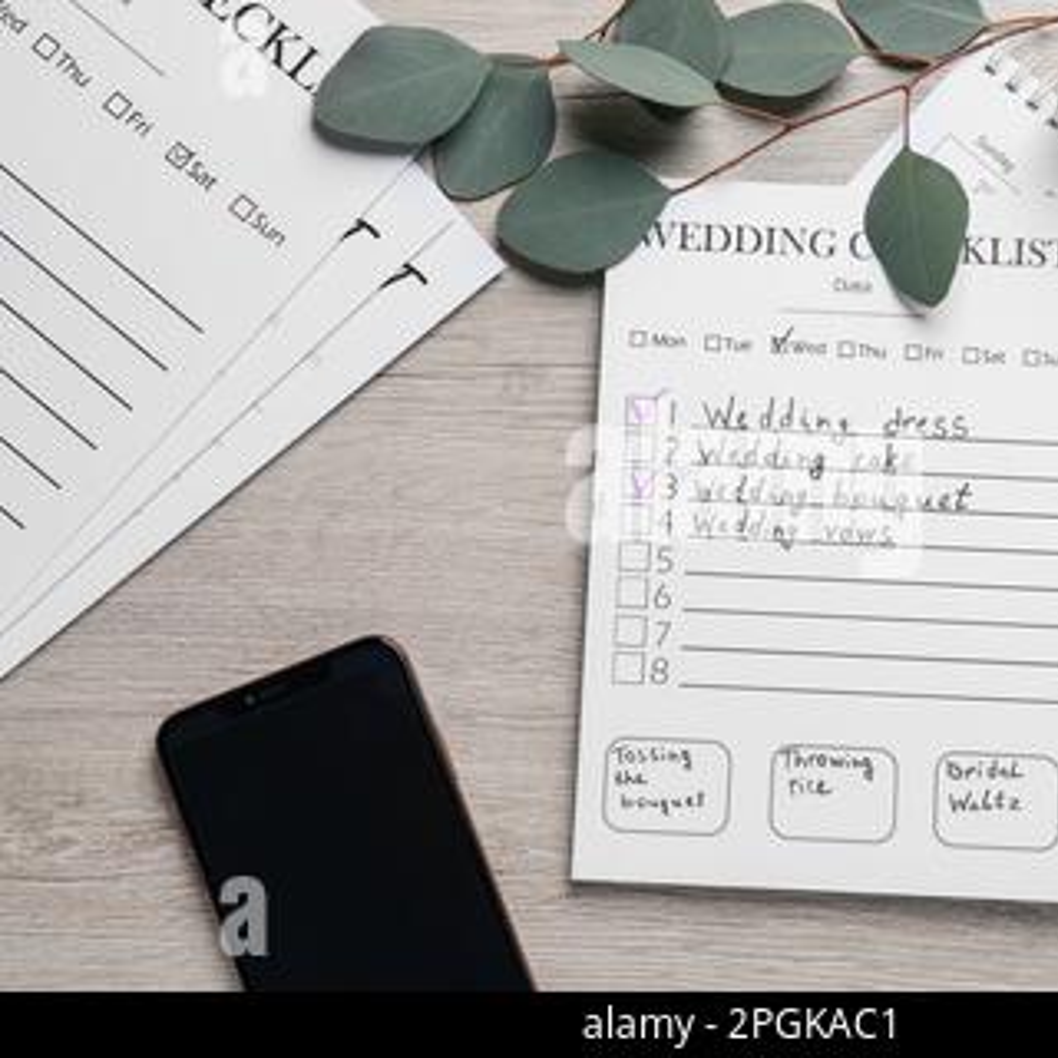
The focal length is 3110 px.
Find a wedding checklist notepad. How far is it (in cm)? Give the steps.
Position in the image: (838, 563)
Edges: (831, 193), (844, 887)
Size in pixels = sqrt((844 - 831)^2 + (887 - 193)^2) = 694 px
Actual size: about 20.2 cm
Distance from the camera = focal length * actual size / size in pixels = 3110 * 20.2 / 694 = 90.5 cm
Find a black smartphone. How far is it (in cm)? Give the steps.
Position in the image: (338, 834)
Edges: (236, 692), (451, 990)
Size in pixels = sqrt((451 - 236)^2 + (990 - 692)^2) = 367 px
Actual size: about 10.6 cm
Distance from the camera = focal length * actual size / size in pixels = 3110 * 10.6 / 367 = 89.8 cm
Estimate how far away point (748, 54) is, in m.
0.908
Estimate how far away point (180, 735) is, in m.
0.899
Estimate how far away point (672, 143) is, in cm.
91.7
